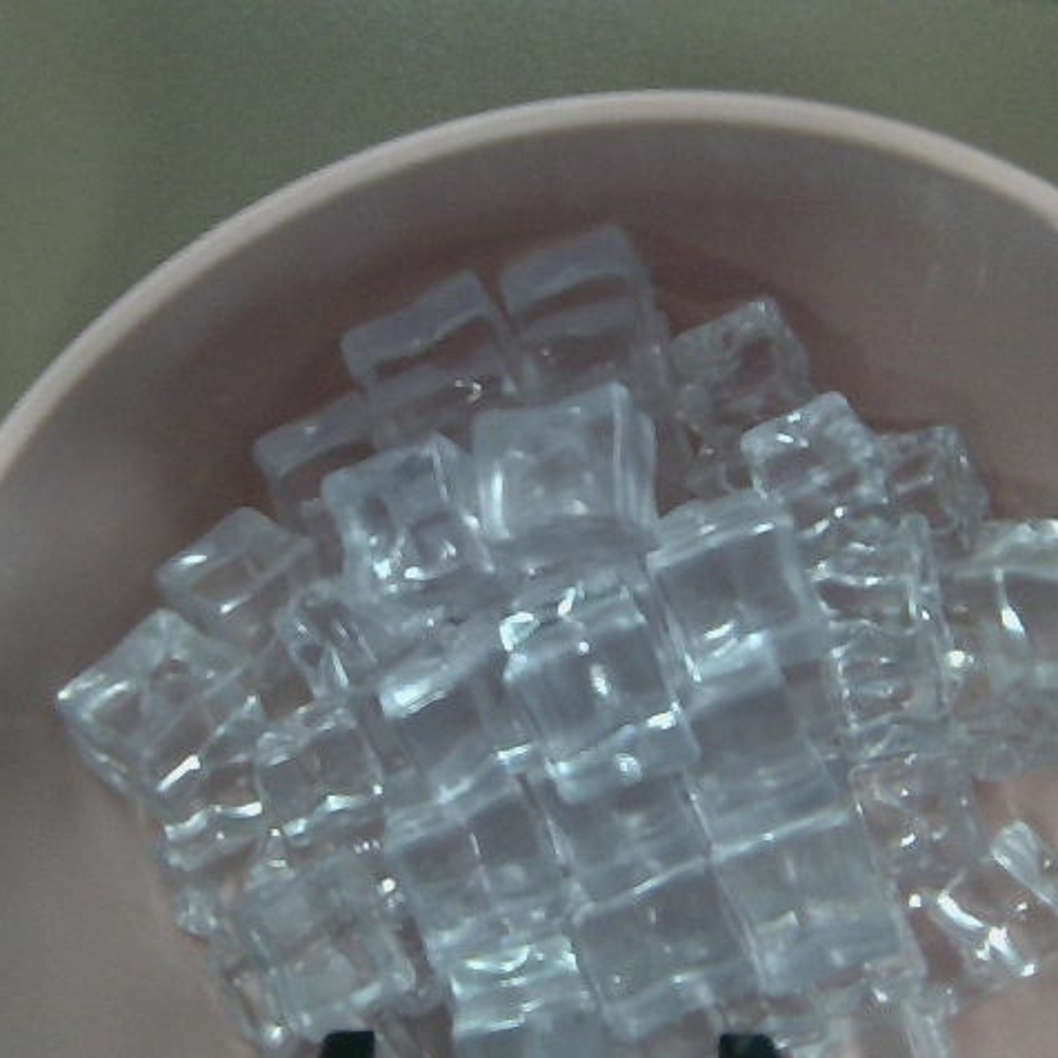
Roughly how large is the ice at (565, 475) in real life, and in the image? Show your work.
Actual size ≈ 2.7 cm
Edge pixels: (479, 488), (651, 463)
Size in pixels = √((651 - 479)² + (488 - 463)²) = 174 px
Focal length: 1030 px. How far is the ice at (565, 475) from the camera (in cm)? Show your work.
Depth = focal length × actual size / size in pixels = 1030 × 2.7 / 174 = 16.0 cm
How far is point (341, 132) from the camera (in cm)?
21.1
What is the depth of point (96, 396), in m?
0.124
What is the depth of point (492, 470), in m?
0.153
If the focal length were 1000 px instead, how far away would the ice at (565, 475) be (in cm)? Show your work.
Depth = focal length × actual size / size in pixels = 1000 × 2.7 / 174 = 15.5 cm
